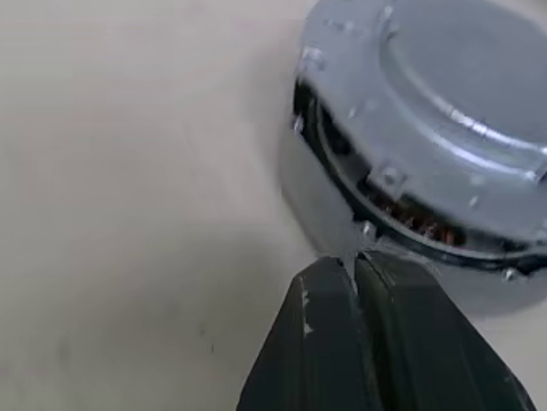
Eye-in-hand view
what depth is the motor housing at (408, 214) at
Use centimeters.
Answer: It's 11.5 centimeters away.
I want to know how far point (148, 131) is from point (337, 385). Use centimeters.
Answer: Looks like 9.5 centimeters.
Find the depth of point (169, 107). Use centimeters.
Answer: The depth is 15.2 centimeters.
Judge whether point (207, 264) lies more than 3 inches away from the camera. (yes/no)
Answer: Yes.
